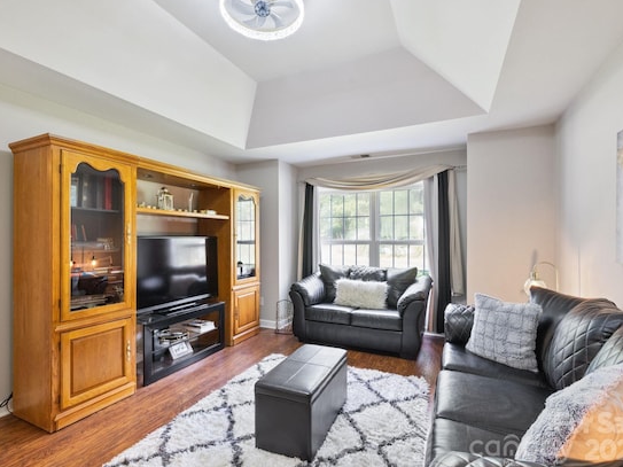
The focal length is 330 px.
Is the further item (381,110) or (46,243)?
(381,110)

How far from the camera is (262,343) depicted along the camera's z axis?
12.9 ft

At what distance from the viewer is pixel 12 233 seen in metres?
2.40

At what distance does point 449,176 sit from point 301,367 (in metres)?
3.15

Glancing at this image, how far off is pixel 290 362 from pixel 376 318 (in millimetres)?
1560

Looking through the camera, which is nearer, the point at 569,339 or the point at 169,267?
the point at 569,339

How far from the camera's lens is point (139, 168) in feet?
9.41

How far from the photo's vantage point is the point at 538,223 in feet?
10.7

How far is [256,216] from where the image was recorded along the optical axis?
4.33 metres

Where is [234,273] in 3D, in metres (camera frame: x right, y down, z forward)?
(-0.93, 0.49, 3.95)

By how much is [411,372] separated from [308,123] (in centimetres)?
271

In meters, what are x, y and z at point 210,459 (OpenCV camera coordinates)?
(-0.57, 1.28, 1.84)

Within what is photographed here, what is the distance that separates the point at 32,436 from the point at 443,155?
15.5 feet

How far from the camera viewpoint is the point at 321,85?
3.31 metres

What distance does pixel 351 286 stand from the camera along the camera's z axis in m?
4.00

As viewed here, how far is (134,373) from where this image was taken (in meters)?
2.70

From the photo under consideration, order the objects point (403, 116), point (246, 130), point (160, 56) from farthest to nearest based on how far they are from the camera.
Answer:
point (246, 130)
point (403, 116)
point (160, 56)

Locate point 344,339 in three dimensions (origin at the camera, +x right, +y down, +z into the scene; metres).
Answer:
(0.37, 1.19, 3.69)

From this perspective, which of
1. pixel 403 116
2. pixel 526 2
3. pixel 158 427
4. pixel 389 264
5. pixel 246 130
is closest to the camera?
pixel 526 2

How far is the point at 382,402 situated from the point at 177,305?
2189 millimetres

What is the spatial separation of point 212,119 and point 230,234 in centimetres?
131

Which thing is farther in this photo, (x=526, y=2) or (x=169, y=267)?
(x=169, y=267)

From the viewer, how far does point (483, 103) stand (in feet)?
9.18
